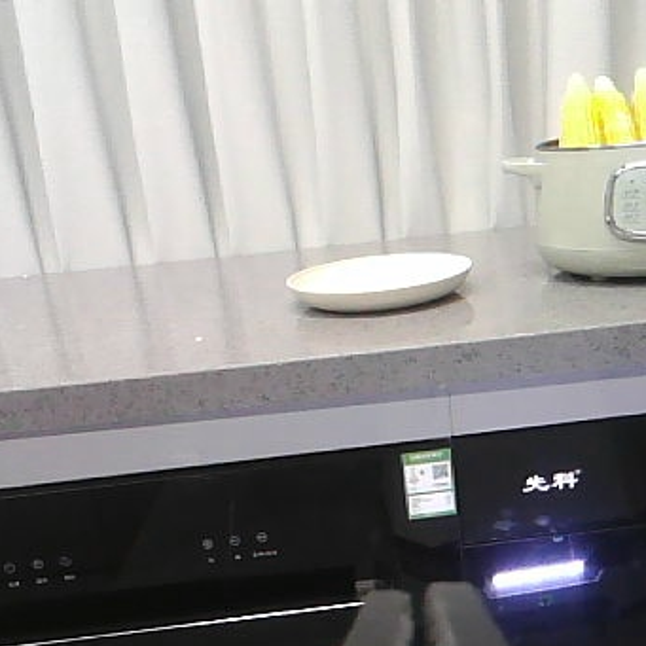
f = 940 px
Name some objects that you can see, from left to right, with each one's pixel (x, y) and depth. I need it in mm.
- white shallow plate: [389, 281]; 1036 mm
- yellow corn: [578, 129]; 1004 mm
- yellow corn: [612, 118]; 1031 mm

